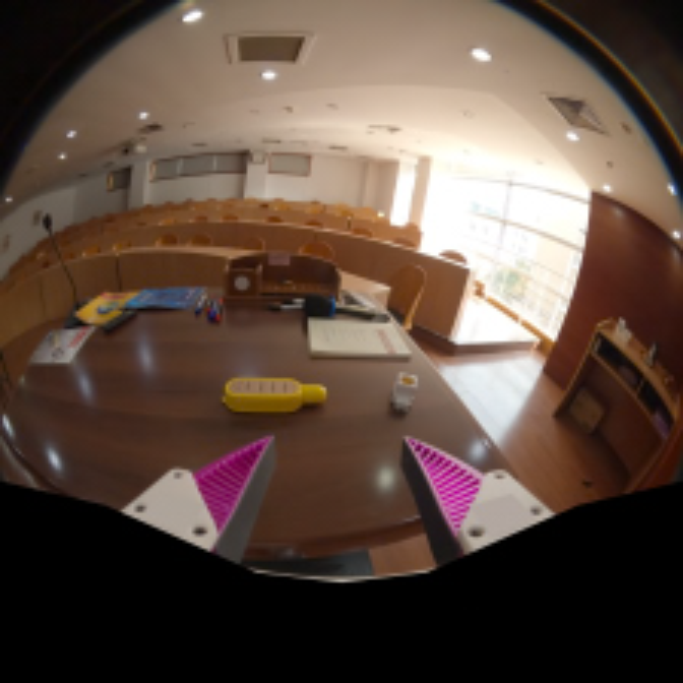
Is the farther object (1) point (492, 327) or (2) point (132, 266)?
(1) point (492, 327)

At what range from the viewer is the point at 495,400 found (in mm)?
2130

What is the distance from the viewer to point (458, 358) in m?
2.750

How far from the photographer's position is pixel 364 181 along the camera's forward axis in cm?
674.6

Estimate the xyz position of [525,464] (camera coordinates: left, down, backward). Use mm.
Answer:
(-1349, 913, -1429)

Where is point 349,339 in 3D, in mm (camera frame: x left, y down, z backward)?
(-19, -1, -696)

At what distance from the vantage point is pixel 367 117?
2.525m

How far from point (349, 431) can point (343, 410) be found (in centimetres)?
5.4

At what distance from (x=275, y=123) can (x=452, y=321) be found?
3.911 meters

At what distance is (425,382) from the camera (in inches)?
23.18

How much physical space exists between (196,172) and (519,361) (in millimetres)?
8505

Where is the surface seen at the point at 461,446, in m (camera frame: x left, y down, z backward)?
(-0.218, 0.193, -0.421)

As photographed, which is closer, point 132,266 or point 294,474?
point 294,474

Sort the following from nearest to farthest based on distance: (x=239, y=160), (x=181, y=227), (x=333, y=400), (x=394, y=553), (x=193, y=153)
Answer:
(x=333, y=400) → (x=394, y=553) → (x=181, y=227) → (x=193, y=153) → (x=239, y=160)

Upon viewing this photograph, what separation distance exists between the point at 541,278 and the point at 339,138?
4.439 metres

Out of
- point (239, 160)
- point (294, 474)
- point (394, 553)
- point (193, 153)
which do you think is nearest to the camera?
point (294, 474)

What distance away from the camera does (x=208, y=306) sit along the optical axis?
768 mm

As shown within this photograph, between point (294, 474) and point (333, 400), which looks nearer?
point (294, 474)

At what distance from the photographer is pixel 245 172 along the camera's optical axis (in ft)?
19.570

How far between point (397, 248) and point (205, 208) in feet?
13.796

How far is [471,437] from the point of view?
44.2 centimetres

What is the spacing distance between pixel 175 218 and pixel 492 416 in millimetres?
6058

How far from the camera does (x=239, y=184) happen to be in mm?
6098
